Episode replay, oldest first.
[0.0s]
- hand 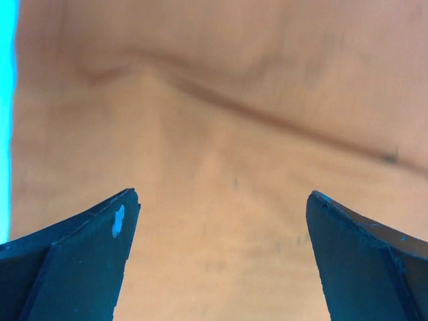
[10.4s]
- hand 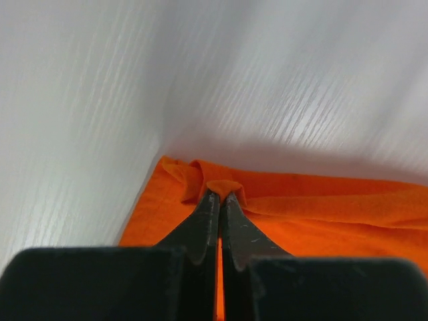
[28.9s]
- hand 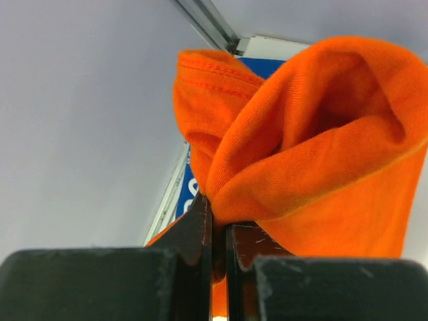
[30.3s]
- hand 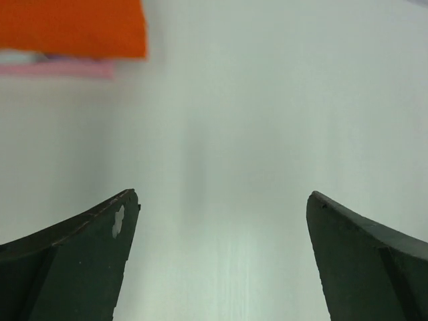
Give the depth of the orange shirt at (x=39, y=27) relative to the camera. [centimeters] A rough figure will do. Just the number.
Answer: 28
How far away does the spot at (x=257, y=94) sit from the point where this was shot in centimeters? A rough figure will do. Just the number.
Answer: 41
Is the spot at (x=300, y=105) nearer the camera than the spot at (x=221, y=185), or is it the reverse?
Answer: spot at (x=221, y=185)
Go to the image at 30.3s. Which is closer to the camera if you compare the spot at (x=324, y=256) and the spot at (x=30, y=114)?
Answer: spot at (x=324, y=256)
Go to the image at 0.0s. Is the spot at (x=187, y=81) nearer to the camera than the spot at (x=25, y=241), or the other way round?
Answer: spot at (x=25, y=241)
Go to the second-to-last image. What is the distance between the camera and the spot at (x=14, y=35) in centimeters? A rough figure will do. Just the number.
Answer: 24
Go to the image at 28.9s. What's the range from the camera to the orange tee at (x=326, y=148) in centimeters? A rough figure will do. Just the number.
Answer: 9
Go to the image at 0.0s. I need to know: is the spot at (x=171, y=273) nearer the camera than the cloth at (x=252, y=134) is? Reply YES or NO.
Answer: NO
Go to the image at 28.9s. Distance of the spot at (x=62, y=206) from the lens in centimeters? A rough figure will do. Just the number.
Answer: 34
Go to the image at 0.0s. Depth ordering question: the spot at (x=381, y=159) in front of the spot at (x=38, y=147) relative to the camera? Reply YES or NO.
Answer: NO
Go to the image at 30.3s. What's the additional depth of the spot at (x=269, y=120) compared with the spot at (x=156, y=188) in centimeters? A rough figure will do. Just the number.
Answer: 6
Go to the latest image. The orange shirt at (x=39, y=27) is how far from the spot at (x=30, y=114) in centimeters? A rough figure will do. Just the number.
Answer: 9
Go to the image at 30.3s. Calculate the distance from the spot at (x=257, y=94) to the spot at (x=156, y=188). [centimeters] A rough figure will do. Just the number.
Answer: 19
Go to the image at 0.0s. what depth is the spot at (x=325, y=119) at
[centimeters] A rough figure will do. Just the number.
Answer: 22
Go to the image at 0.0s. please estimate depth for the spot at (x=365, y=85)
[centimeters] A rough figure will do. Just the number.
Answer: 22
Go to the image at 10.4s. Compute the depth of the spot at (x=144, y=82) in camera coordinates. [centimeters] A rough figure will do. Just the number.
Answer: 16
